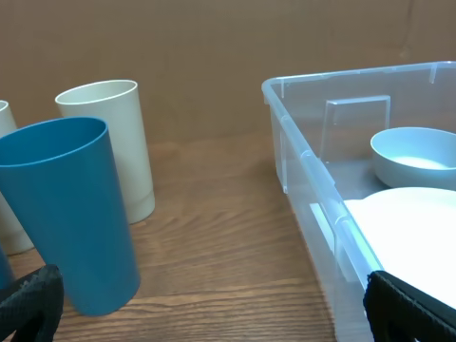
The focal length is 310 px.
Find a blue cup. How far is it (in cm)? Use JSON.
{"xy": [47, 161], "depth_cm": 19.9}
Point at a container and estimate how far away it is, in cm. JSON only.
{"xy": [453, 96], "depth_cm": 42.1}
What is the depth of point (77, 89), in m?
0.367
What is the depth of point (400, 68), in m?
0.423
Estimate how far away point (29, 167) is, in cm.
19.7
